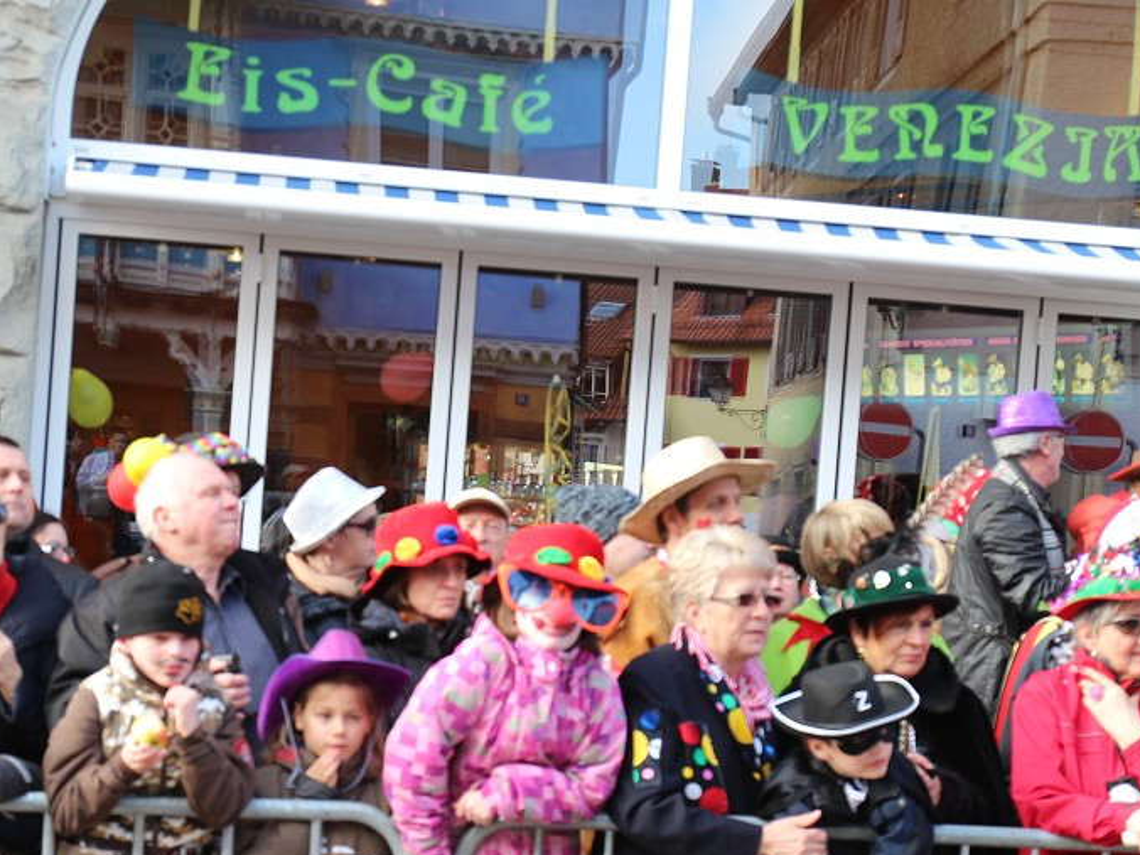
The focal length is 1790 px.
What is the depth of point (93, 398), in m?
7.730
